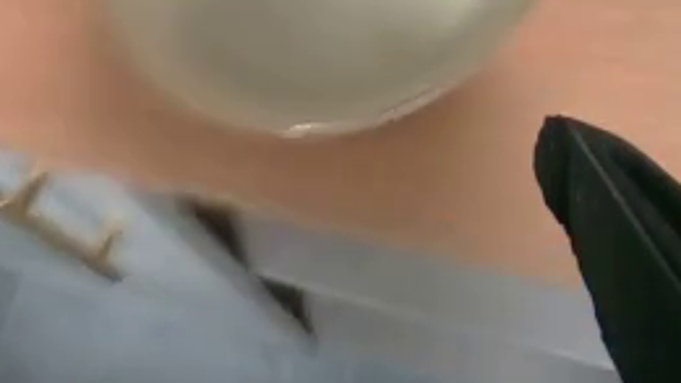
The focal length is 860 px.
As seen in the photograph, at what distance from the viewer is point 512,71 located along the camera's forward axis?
0.268 m

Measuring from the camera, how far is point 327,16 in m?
0.281

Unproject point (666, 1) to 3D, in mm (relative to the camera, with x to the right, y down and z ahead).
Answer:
(93, -56, 272)

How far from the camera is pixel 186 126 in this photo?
0.270 meters

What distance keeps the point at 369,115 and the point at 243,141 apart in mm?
40

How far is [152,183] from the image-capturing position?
265 millimetres

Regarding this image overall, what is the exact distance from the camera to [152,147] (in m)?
0.269

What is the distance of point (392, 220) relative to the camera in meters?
0.255

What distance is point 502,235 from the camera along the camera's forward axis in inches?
9.86

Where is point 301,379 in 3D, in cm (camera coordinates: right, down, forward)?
(-4.9, 21.9, 102.1)

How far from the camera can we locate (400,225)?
254 mm

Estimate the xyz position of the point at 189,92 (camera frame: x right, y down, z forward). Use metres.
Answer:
(-0.048, -0.032, 0.266)

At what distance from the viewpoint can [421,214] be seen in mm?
255
